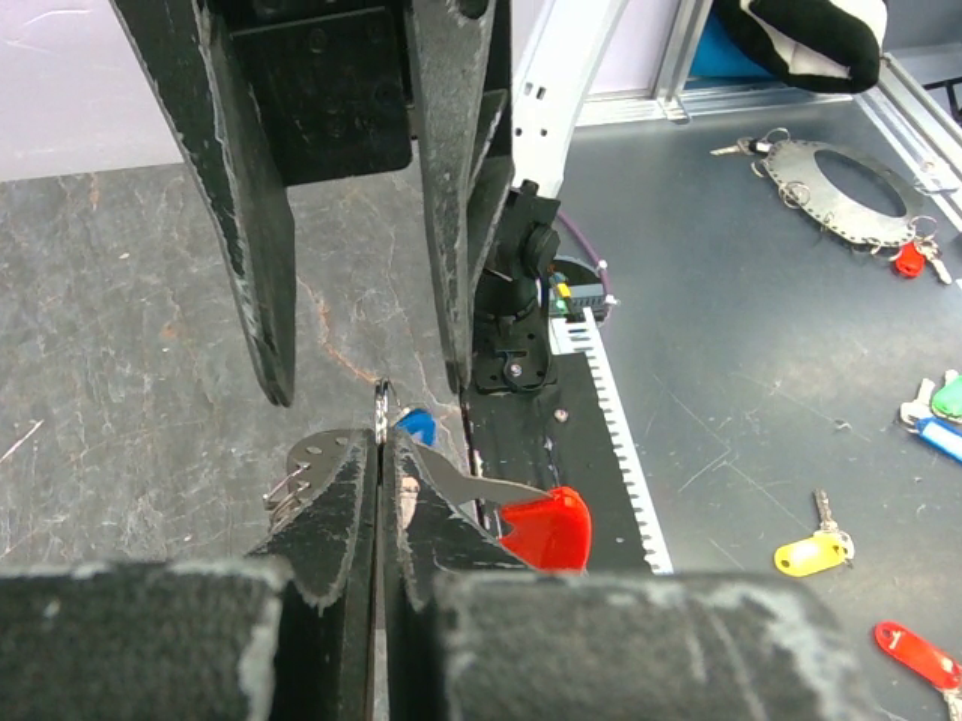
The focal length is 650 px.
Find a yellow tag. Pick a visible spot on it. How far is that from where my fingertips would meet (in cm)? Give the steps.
Where the fingertips would meet: at (380, 443), depth ≈ 14.9 cm
Yellow tag: at (815, 555), depth ≈ 45.6 cm
Ahead = object depth - fingertip depth = 45.6 - 14.9 = 30.7 cm
Right of the fingertips ≈ 30.4 cm
Down from the fingertips ≈ 11.8 cm
Total distance = √(ahead² + right² + down²) = √(30.7² + 30.4² + 11.8²) = 44.8 cm
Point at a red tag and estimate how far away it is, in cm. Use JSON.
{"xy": [925, 660], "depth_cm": 41.3}
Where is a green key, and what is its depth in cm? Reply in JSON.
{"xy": [961, 394], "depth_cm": 52.1}
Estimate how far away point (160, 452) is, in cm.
54.6
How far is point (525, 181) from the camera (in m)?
0.470
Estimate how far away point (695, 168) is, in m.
0.702
